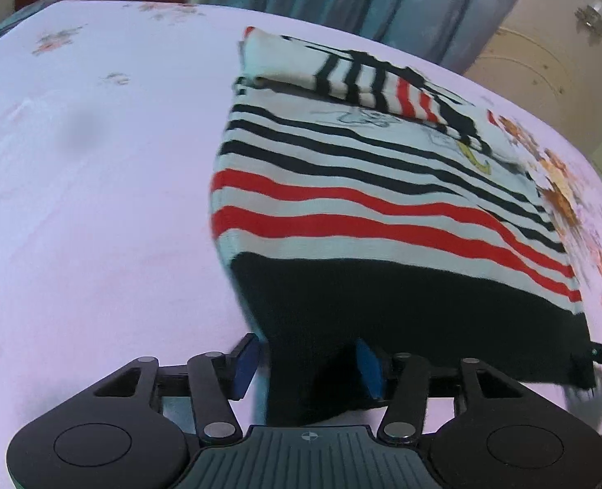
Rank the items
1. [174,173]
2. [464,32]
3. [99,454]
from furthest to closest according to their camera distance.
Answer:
[464,32] → [174,173] → [99,454]

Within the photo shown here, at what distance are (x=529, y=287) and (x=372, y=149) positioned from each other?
19.7 cm

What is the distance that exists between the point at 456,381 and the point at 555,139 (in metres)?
0.974

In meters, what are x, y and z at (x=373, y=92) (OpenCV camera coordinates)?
(0.085, -0.184, 0.330)

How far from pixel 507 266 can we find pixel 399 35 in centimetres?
154.3

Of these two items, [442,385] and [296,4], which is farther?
[296,4]

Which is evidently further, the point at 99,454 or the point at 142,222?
the point at 142,222

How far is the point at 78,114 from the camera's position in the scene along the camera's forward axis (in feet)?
0.698

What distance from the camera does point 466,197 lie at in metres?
0.272

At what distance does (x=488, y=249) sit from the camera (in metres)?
0.222

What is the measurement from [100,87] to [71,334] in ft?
0.887

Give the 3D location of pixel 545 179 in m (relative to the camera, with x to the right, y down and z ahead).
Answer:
(0.448, -0.130, 0.424)

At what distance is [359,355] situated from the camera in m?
0.130

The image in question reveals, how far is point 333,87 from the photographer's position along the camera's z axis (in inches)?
12.12

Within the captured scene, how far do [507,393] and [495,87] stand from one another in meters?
2.096

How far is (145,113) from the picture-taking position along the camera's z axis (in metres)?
0.230

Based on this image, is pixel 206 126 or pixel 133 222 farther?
pixel 206 126

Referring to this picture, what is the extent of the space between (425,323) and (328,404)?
0.252 ft

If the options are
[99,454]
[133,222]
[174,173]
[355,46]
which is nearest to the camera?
[99,454]

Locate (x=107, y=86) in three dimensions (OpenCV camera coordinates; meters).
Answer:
(-0.208, -0.175, 0.250)

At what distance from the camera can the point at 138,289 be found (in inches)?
5.65

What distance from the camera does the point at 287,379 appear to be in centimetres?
13.5

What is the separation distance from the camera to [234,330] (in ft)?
0.468
